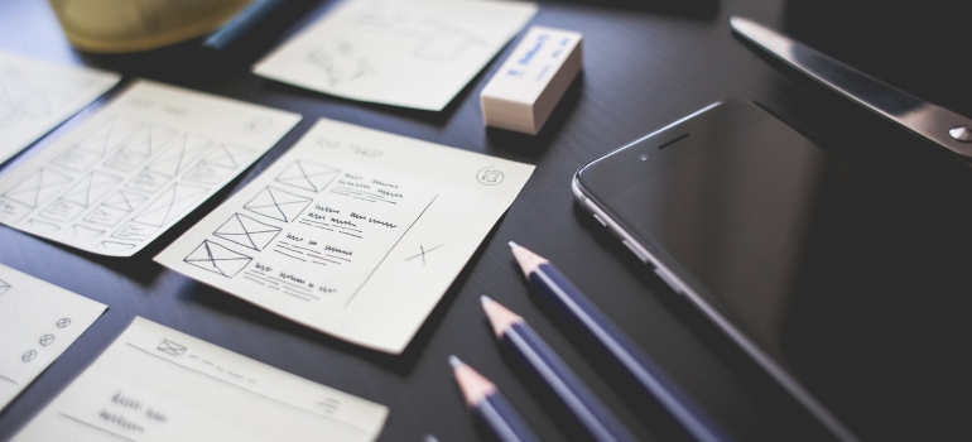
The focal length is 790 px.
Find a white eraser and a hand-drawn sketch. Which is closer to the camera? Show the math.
White eraser: at (532, 80), depth ≈ 24.4 cm
Hand-drawn sketch: at (350, 232), depth ≈ 22.1 cm
Comparison: 22.1 < 24.4
Closer: hand-drawn sketch
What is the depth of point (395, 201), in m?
0.229
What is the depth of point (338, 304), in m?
0.201
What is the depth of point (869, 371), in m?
0.168
